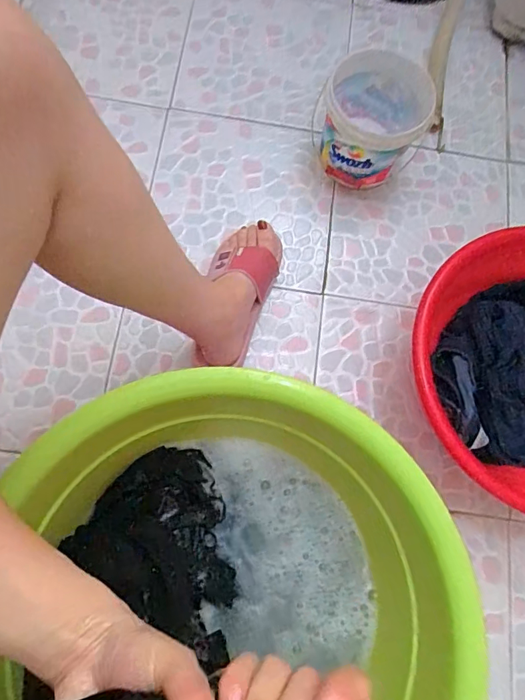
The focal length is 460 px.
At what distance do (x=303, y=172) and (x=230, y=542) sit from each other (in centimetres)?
57.3

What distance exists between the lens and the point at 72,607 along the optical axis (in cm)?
27.9

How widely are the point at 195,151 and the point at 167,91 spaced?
0.418 feet

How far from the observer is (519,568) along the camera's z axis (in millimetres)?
624

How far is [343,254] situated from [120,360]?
0.38 metres

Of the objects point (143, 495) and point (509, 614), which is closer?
point (143, 495)

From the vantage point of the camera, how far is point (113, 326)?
2.233 ft

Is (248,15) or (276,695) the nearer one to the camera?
(276,695)

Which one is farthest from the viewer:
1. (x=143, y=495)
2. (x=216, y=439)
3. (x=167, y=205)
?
(x=167, y=205)

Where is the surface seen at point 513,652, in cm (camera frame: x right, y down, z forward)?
(32.5, 39.1, 59.9)

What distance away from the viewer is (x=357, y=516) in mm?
623

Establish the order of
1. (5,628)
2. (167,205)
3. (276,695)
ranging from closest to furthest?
(276,695) < (5,628) < (167,205)

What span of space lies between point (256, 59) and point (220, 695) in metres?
0.91

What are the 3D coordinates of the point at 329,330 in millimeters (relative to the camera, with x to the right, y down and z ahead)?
(102, -30, 701)

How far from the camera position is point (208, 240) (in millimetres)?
726

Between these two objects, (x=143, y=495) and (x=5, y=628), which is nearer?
(x=5, y=628)

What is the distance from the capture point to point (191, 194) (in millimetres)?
745

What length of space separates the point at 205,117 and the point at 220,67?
0.10 meters

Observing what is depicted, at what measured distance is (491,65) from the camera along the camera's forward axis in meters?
0.84

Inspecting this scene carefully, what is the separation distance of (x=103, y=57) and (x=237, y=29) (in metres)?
0.24

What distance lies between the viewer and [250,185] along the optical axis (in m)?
0.76

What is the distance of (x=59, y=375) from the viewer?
0.66m

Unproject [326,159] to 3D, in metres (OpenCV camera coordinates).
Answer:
(0.104, -0.305, 0.745)
